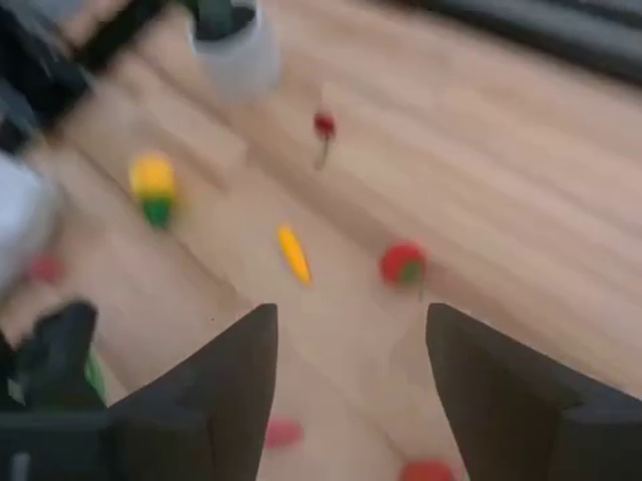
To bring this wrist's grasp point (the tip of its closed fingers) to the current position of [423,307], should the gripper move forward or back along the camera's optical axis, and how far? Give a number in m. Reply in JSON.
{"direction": "forward", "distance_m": 0.268}

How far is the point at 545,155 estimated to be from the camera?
0.406 meters

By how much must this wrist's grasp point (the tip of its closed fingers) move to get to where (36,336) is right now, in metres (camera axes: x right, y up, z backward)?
(-0.183, -0.039, -0.150)

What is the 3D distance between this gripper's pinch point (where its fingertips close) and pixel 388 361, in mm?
274

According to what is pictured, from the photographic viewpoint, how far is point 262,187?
0.475 metres

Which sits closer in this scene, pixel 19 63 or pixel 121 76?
pixel 19 63

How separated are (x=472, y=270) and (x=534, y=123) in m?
0.165

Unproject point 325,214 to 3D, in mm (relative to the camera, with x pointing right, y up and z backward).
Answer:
(5, 26, -441)

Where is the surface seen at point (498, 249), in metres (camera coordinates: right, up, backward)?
(0.156, -0.008, -0.381)

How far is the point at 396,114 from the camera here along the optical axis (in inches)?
18.45

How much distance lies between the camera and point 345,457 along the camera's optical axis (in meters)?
0.343

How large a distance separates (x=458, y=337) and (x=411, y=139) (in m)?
0.390

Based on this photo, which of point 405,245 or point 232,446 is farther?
point 405,245

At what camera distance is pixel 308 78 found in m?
0.525

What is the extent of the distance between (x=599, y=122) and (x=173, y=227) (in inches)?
17.56

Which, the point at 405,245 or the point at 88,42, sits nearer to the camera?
the point at 405,245

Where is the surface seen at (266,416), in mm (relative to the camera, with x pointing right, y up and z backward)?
(-12, -38, -93)

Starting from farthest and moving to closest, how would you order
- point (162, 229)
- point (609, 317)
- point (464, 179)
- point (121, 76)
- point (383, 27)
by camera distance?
point (121, 76) > point (383, 27) > point (162, 229) > point (464, 179) > point (609, 317)

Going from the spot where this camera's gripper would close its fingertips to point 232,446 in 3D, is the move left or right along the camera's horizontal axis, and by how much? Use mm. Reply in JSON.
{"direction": "left", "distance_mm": 23}

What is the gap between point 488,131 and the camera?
431mm

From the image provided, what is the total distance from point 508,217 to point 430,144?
109 millimetres

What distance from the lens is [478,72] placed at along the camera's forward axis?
18.25 inches

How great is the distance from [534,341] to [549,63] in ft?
0.949

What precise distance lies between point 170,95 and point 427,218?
1.275 feet

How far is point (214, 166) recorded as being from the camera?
506mm

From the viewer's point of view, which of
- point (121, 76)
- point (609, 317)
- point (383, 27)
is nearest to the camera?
point (609, 317)

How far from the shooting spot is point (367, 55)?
516 mm
